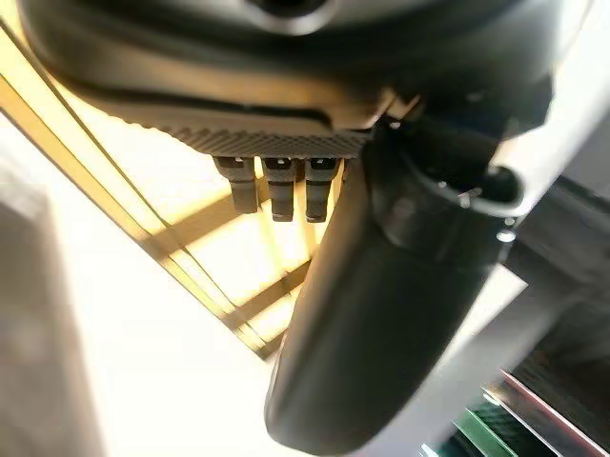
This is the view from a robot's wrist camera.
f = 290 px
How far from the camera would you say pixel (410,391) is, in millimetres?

That's 71 millimetres.

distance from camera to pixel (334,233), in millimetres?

It's about 64 millimetres away.

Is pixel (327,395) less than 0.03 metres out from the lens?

no

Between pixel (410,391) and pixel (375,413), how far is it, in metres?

Close to 0.012 metres.

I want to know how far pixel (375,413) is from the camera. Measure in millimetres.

Somewhere near 76 millimetres.

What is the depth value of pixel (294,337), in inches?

3.0 inches, roughly.

